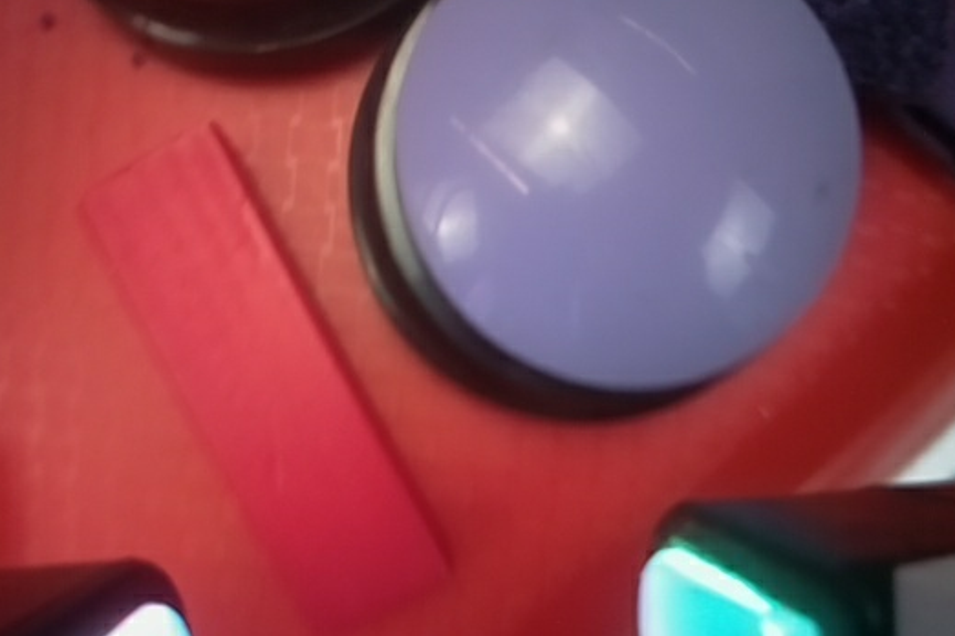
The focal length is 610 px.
The estimate for the length of the red block at (262, 377) is 9.1 centimetres.
The red block at (262, 377) is roughly 2.9 centimetres across.
The dark blue cloth at (897, 28) sits 9.9 centimetres from the camera.
